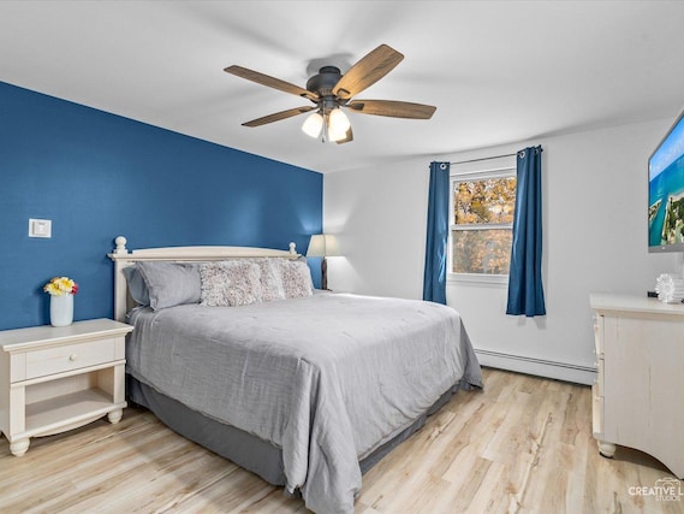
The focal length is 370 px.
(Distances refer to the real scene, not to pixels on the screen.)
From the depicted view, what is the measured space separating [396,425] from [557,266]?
2353mm

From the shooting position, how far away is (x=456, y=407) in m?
2.84

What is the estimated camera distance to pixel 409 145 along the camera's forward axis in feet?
12.4

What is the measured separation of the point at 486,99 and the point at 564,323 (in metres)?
2.17

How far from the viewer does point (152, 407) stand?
2557 millimetres

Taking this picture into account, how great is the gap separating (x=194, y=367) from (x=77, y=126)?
2.04 metres

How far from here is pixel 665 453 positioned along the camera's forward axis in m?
1.97

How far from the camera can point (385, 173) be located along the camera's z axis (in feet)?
15.1

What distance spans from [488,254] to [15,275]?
13.2 ft

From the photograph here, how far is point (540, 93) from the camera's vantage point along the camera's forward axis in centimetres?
255

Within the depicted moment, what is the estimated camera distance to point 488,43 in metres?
1.95

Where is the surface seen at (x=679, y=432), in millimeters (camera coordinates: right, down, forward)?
(1740, 906, 1940)

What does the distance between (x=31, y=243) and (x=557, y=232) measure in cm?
425

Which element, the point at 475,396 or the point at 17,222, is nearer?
the point at 17,222

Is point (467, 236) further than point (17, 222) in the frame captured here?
Yes

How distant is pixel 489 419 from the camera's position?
2641mm

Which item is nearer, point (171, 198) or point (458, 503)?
point (458, 503)

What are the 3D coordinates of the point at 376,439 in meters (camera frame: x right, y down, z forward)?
(0.18, 0.96, 1.95)

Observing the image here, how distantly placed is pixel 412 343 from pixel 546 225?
81.8 inches

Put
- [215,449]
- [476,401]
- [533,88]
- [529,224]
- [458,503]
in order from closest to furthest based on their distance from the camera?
1. [458,503]
2. [215,449]
3. [533,88]
4. [476,401]
5. [529,224]

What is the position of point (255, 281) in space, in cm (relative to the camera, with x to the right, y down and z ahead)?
(-75, 21, 318)

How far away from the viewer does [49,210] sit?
8.47 feet

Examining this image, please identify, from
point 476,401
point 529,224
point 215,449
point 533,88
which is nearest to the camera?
point 215,449
